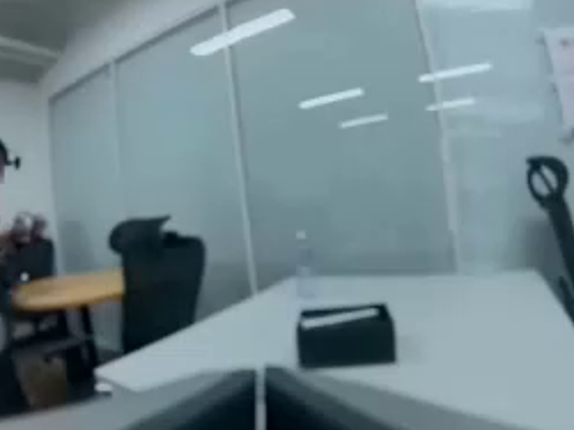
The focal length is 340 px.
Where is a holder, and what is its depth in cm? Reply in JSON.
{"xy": [343, 339], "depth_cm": 65.2}
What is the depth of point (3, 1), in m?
2.842
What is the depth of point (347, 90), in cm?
164.3
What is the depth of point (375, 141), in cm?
159.0
